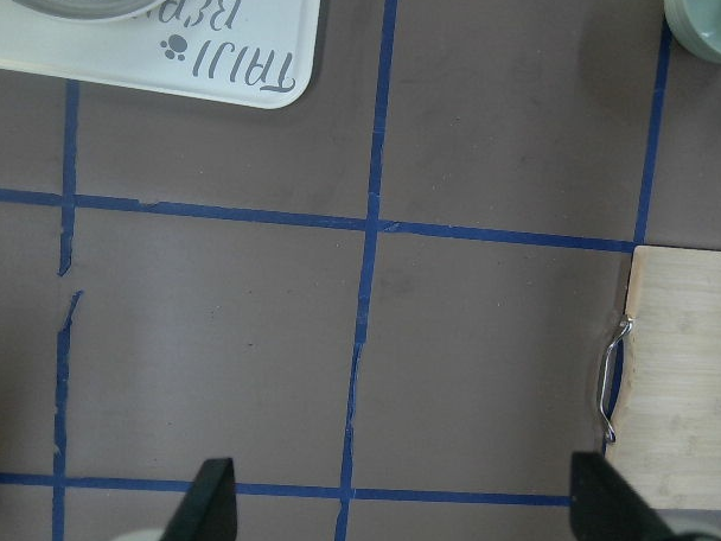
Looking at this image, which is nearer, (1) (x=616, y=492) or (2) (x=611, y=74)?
(1) (x=616, y=492)

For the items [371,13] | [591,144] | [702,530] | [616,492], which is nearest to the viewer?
[616,492]

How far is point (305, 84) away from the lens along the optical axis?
0.437 m

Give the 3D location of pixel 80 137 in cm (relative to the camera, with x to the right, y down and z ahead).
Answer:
(-22.1, -10.5, 43.2)

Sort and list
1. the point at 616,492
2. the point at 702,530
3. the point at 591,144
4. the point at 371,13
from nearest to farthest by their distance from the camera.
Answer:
the point at 616,492 < the point at 371,13 < the point at 591,144 < the point at 702,530

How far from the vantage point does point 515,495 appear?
1.656ft

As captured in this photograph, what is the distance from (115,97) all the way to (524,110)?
331 mm

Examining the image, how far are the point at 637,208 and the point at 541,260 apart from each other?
0.096m

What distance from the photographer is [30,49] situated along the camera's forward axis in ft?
1.380

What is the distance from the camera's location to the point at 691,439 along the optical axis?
0.501 m

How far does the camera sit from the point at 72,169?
1.424ft

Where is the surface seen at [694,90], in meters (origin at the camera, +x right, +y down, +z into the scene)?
(0.286, -0.154, 0.471)

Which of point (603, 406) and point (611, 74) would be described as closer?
point (611, 74)

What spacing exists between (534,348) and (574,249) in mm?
93

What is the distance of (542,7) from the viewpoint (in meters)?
0.451

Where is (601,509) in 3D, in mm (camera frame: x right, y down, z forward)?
(55, 55, 127)

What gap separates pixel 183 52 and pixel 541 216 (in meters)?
0.322

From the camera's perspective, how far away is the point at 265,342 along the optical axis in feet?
1.531

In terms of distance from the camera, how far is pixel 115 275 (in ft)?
1.464

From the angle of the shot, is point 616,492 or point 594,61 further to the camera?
point 594,61

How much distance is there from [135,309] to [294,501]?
216mm

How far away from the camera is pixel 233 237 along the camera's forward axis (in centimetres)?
45.3

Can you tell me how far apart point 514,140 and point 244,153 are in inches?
8.80
